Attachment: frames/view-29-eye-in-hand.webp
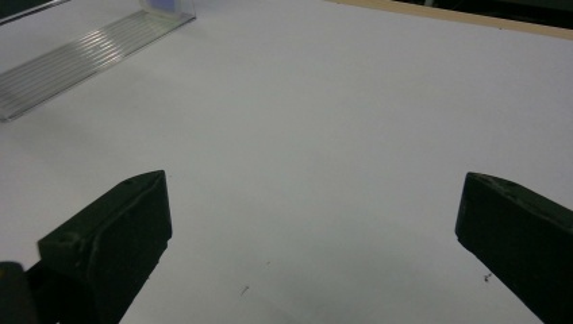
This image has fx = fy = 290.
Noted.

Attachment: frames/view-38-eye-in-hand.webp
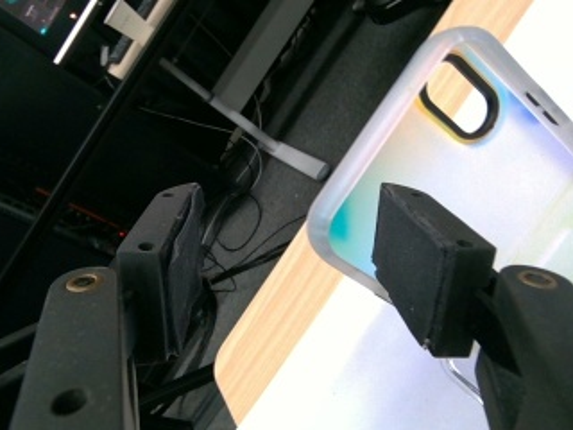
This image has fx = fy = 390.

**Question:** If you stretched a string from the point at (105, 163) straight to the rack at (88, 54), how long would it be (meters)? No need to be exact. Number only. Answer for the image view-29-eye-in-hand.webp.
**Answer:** 0.19

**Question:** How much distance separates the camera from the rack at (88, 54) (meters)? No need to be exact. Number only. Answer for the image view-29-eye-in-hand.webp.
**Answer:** 0.34

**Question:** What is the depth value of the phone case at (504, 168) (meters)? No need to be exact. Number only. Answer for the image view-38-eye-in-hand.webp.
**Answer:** 0.12

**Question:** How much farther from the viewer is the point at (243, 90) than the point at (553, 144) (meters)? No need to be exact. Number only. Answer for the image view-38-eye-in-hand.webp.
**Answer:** 1.36

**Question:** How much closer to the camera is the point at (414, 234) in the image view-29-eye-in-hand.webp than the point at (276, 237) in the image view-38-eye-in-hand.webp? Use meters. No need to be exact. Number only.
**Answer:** 1.22

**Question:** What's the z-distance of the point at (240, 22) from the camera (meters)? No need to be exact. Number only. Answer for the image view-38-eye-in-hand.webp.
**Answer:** 1.58

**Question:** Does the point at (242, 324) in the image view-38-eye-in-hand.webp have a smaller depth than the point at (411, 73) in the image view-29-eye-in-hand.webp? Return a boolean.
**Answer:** False

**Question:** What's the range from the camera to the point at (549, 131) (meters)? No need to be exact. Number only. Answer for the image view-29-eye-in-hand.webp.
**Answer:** 0.22

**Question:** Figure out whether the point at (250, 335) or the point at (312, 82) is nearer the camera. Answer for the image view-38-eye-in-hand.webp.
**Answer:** point at (250, 335)

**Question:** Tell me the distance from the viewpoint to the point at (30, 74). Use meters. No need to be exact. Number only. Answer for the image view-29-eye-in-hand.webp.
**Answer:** 0.32

